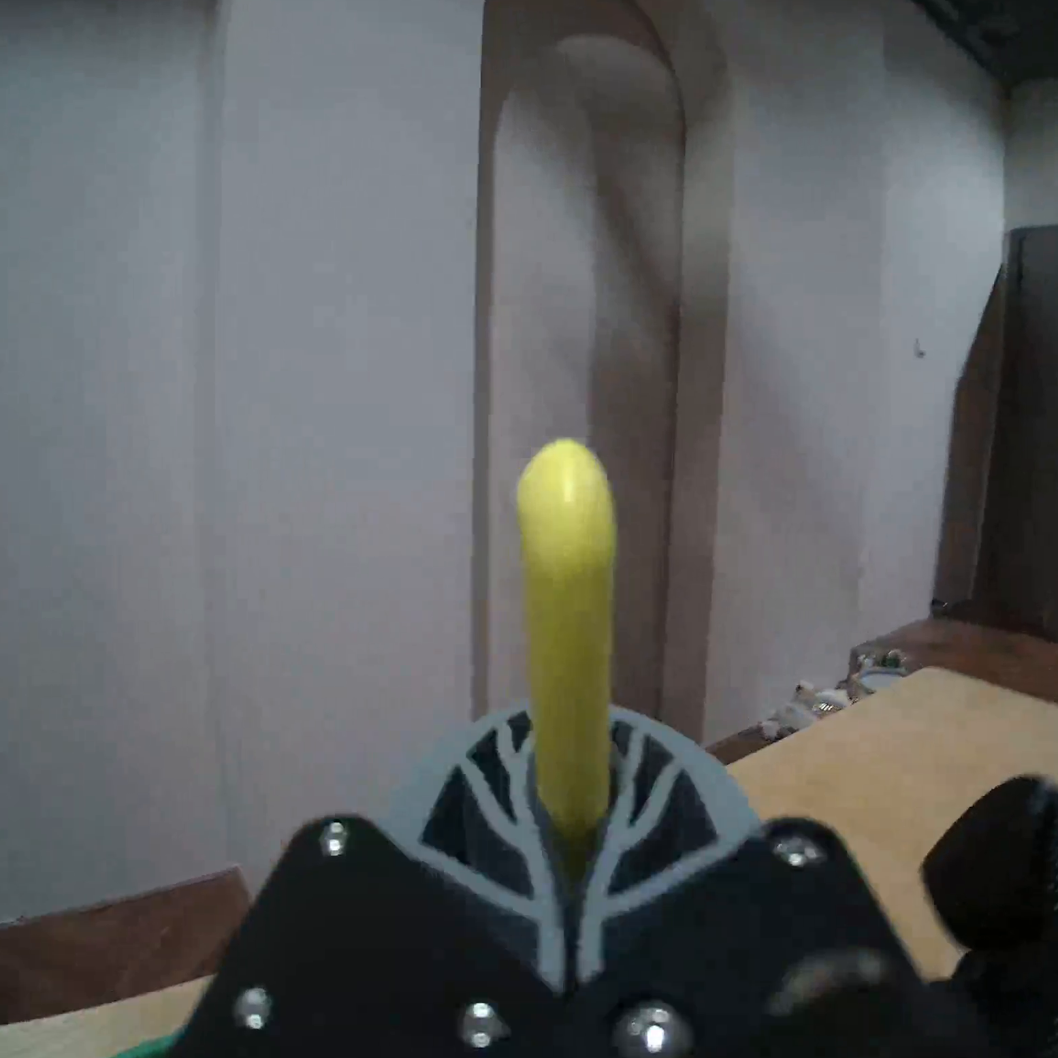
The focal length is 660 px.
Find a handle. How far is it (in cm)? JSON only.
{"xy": [565, 602], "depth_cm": 7.7}
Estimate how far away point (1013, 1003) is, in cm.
11.4
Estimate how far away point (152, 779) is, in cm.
122.6
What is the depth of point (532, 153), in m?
1.59
